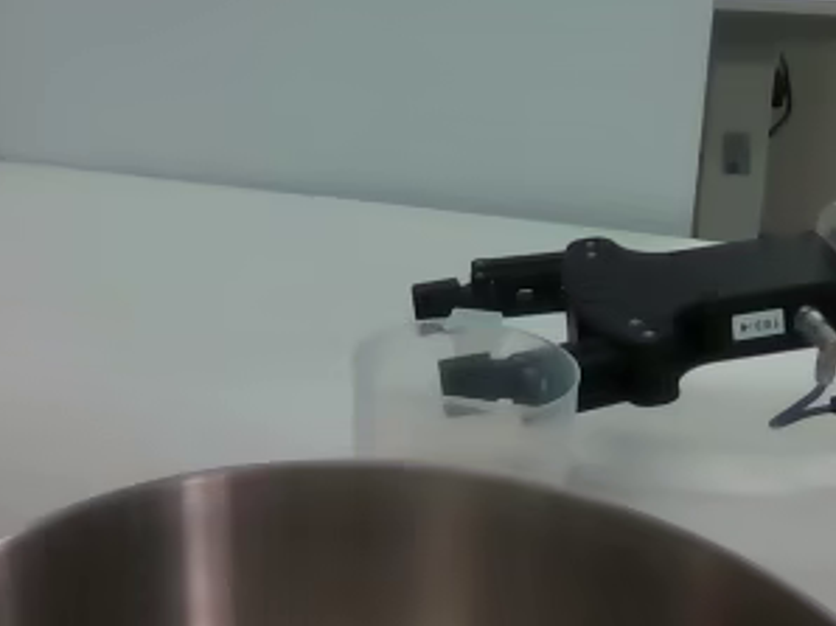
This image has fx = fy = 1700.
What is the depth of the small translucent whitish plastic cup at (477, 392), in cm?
52.1
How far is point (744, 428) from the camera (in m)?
0.666
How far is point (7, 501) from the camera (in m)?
0.592
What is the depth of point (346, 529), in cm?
41.7
